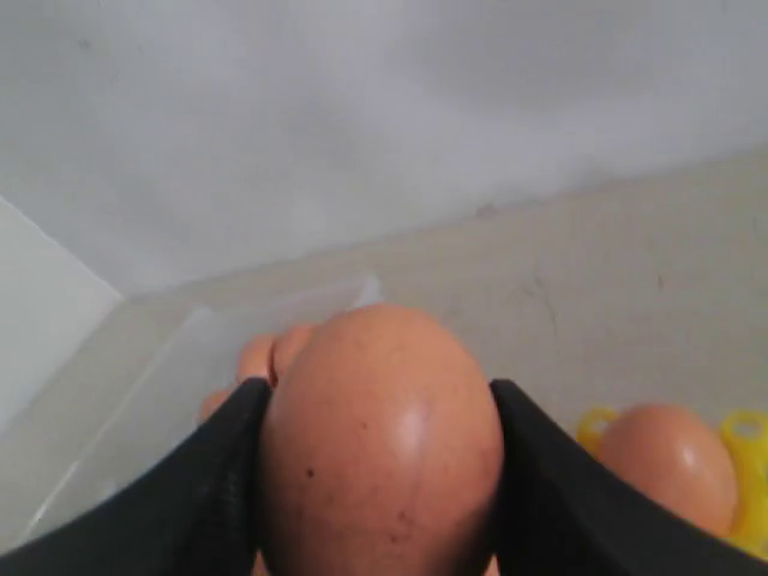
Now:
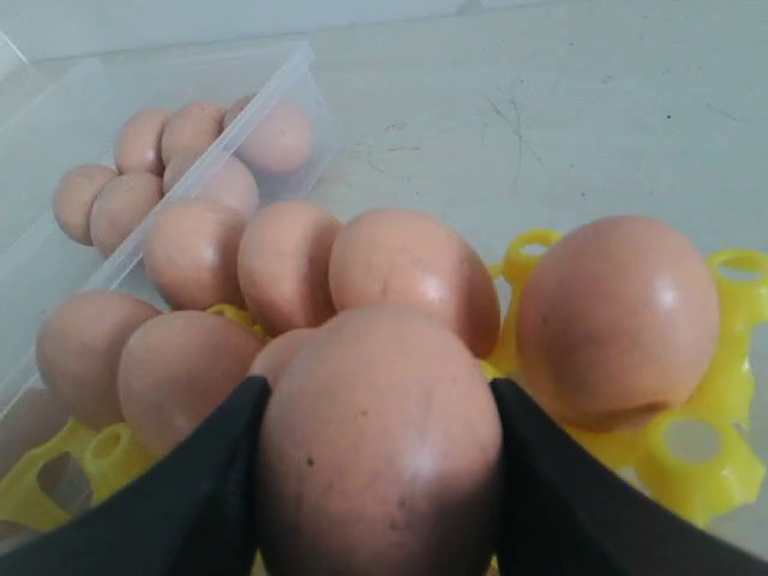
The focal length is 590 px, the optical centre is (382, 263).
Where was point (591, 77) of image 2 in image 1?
[592, 254]
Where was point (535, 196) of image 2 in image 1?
[570, 358]
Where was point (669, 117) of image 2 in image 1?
[656, 280]
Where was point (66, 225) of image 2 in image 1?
hidden
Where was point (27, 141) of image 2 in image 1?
[164, 375]
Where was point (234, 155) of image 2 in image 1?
hidden
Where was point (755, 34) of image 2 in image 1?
[707, 204]
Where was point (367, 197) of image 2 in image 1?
hidden
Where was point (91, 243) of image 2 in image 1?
hidden
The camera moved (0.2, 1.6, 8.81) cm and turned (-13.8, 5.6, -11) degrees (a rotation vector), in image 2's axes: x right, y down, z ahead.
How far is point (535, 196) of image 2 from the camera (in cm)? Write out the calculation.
Same point in image 1: (570, 358)
Lens distortion: small
Corrected for the turn = (570, 358) rotated by (13.8, -5.6, 11) degrees = (499, 243)
Disparity in y = 243 - 196 = 47 px
Pixels from centre = 243 - 263 = -20 px
Depth = (focal length * move down - pixels from centre * move ahead) / disparity = (590 * 1.6 - (-20) * 8.81) / 47 = (944 - (-176.2)) / 47 = 1120.2 / 47 = 23.8 cm
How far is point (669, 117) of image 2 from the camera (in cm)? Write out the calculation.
Same point in image 1: (656, 280)
Lens distortion: small
Corrected for the turn = (656, 280) rotated by (13.8, -5.6, 11) degrees = (597, 185)
Disparity in x = 597 - 669 = -72 px
Pixels from centre = 597 - 382 = 215 px
Depth = (focal length * move right - pixels from centre * move ahead) / disparity = (590 * 0.2 - 215 * 8.81) / (-72) = (118 - 1894.15) / (-72) = -1776.15 / (-72) = 24.7 cm
